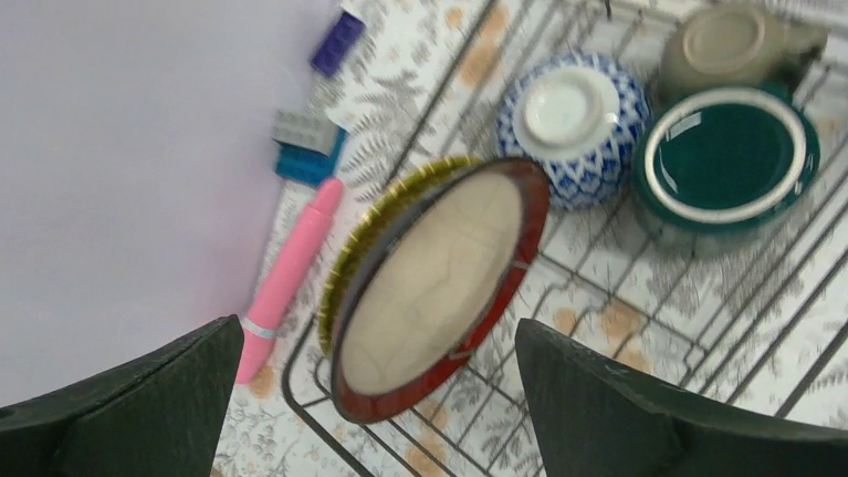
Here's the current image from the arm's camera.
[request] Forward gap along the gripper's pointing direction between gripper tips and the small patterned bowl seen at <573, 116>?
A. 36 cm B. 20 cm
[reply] B. 20 cm
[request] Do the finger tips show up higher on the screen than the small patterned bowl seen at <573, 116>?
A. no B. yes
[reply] A. no
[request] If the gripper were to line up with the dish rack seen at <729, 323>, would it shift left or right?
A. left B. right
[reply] B. right
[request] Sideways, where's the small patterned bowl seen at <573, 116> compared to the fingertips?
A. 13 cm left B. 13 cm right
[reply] B. 13 cm right
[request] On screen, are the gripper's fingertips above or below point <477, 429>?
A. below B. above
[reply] B. above
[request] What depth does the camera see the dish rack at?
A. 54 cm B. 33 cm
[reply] B. 33 cm
